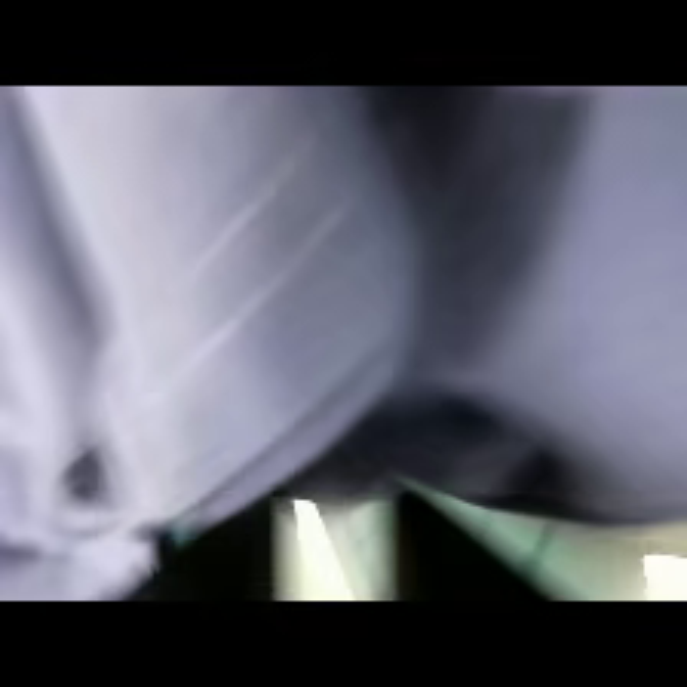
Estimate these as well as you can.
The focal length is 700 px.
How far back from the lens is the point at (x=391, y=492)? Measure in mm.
Somewhere near 145 millimetres.
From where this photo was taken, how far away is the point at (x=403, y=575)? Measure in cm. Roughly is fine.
The point at (x=403, y=575) sits about 13 centimetres away.
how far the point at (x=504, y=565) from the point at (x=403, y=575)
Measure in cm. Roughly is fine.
About 2 centimetres apart.
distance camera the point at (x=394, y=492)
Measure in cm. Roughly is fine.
14 centimetres, roughly.
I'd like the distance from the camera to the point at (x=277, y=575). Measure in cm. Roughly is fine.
Roughly 14 centimetres from the viewpoint.
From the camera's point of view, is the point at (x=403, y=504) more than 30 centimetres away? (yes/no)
No.
